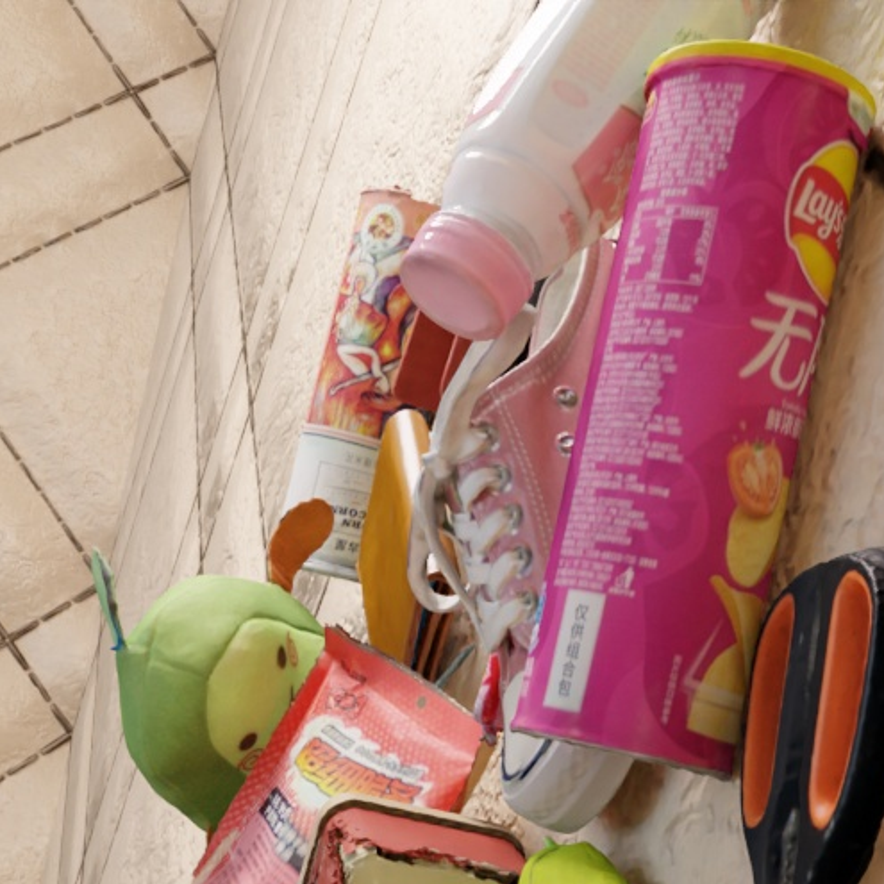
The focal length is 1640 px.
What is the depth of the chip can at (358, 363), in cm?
92.1
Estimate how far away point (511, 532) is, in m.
0.551
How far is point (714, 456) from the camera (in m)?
0.465
